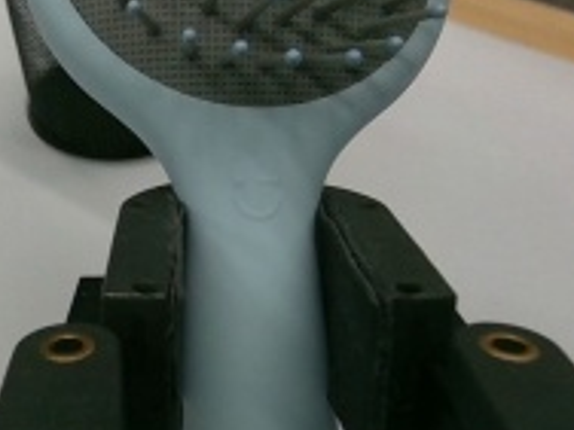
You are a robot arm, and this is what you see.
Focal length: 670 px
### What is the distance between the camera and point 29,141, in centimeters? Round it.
approximately 27 cm

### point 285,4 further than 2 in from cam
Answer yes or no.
yes

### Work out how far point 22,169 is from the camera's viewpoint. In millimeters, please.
approximately 260 mm

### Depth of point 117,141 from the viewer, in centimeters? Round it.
approximately 26 cm

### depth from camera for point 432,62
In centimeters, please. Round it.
approximately 35 cm

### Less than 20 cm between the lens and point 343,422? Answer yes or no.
yes

